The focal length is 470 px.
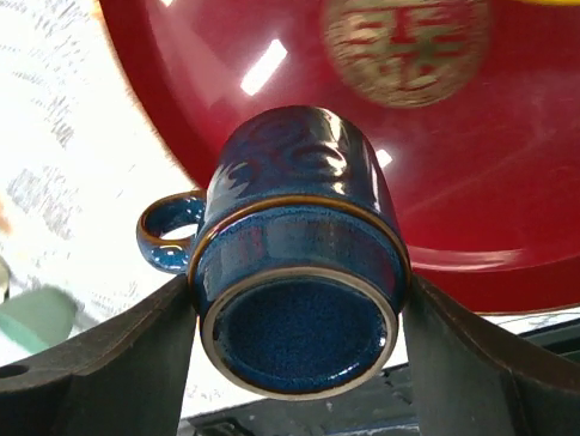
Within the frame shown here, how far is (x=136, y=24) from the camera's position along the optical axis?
0.251 metres

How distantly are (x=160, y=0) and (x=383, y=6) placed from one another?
117 mm

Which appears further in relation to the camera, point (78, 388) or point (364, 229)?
point (364, 229)

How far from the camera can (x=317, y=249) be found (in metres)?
0.109

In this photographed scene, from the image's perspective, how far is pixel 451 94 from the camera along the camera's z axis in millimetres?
206

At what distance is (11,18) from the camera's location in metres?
0.307

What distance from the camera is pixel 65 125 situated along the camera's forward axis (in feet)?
1.160

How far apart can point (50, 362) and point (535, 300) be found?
22.5cm

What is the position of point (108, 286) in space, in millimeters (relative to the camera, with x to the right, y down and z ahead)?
(-192, 73, 500)

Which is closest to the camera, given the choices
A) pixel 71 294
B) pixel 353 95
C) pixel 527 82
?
pixel 527 82

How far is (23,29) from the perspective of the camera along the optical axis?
1.013 ft

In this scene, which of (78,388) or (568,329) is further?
(568,329)

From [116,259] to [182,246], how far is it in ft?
1.081

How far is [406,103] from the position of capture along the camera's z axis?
21.8 cm

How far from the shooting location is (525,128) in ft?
0.658

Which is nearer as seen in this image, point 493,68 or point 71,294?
point 493,68

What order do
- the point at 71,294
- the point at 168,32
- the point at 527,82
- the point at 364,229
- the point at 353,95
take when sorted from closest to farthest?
1. the point at 364,229
2. the point at 527,82
3. the point at 353,95
4. the point at 168,32
5. the point at 71,294

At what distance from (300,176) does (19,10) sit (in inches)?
10.77

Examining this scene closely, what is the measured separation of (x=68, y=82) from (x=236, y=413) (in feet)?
1.395

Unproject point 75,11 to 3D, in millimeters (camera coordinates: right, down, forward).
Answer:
(-126, -121, 279)

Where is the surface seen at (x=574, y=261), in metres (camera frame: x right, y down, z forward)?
(0.141, 0.022, 0.226)

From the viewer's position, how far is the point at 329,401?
0.450 metres
